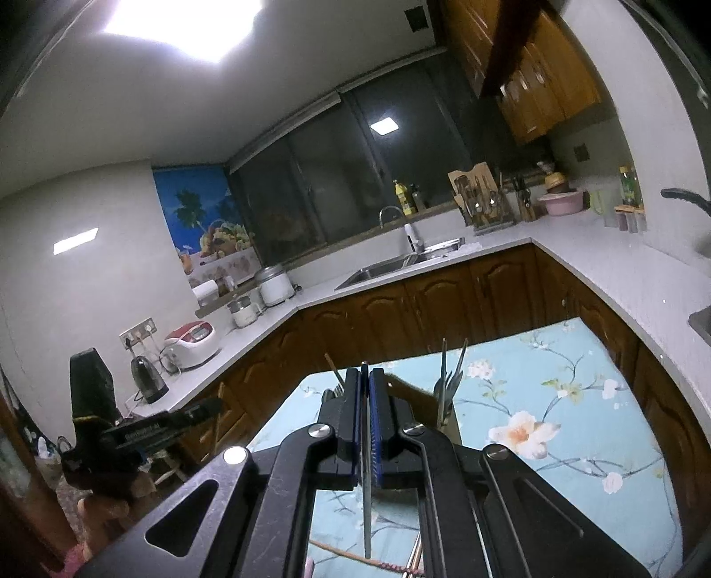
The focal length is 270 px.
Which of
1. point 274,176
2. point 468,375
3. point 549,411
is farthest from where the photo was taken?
point 274,176

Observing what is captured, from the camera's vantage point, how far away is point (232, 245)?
2.21 meters

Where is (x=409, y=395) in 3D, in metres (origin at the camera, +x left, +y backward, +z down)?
(-0.058, -0.314, 0.109)

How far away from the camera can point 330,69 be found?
4.585 ft

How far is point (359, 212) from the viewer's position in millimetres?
2098

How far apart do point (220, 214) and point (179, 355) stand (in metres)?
1.44

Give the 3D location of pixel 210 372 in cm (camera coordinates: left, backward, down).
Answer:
(68.9, -109.8, 31.1)

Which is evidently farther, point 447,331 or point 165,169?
point 165,169

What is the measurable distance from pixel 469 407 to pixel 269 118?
2.40 m

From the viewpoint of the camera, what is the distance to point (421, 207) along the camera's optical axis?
181.2 cm

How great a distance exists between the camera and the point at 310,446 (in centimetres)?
7.1

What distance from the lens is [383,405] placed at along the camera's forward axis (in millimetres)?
93

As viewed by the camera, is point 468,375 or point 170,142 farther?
point 170,142

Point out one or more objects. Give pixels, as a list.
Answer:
- thin grey metal utensil handle [367, 511]

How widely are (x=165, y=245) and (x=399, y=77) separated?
2105 millimetres

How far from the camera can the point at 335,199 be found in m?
2.13

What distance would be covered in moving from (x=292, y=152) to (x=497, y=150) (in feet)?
5.50

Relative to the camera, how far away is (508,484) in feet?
0.17
